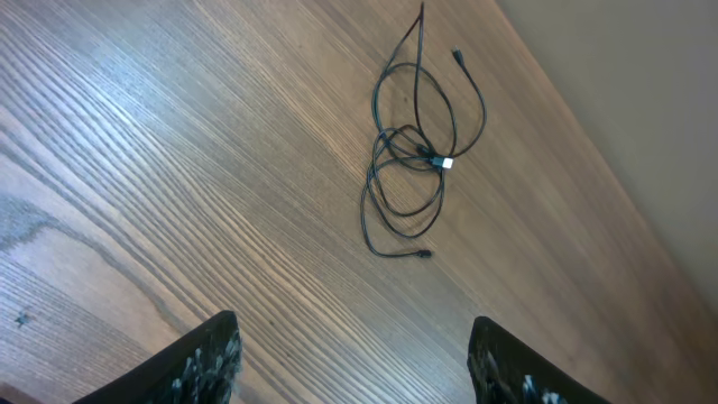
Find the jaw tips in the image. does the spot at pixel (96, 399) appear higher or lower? Lower.
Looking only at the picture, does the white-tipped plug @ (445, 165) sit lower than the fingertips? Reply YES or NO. NO.
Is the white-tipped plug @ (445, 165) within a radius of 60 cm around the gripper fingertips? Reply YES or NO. YES.
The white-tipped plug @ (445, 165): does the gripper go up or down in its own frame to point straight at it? Down.
